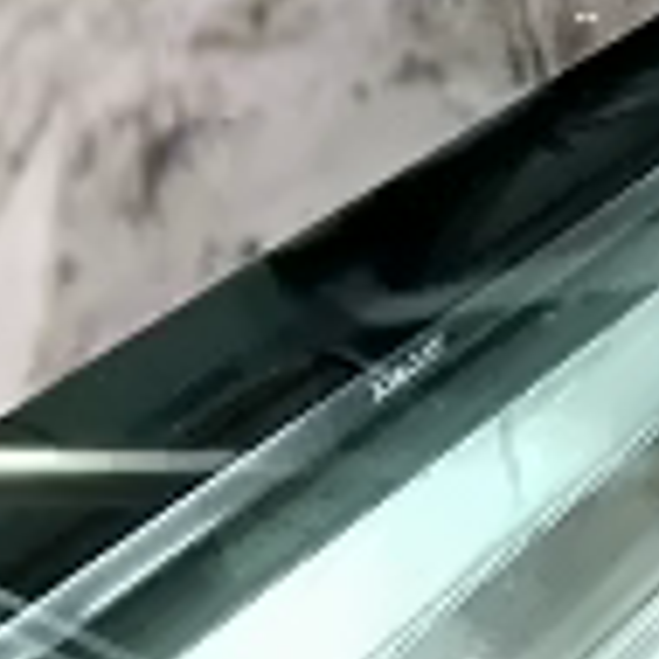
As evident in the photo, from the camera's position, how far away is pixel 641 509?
503 millimetres

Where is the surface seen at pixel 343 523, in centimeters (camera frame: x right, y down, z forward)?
(0.3, 5.0, 42.6)

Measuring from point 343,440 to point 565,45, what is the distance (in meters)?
0.131

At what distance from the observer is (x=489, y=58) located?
0.457 metres

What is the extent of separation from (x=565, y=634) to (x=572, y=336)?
8.9 cm

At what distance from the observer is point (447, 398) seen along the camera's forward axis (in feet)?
1.490

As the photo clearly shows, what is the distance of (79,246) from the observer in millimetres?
386

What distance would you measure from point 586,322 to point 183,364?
0.433 feet

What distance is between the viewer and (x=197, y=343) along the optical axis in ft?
1.345

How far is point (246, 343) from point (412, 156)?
0.231 feet

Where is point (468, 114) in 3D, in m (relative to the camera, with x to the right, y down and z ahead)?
(0.038, -0.058, 0.457)

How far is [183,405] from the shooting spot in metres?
0.410

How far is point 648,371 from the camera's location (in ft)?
1.617

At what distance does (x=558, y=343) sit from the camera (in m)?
0.475

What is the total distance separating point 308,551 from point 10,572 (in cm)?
7.6

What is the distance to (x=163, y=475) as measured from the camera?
408mm

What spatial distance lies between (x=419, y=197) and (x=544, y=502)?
94mm

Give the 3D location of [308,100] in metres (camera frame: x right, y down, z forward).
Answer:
(-0.005, -0.056, 0.420)
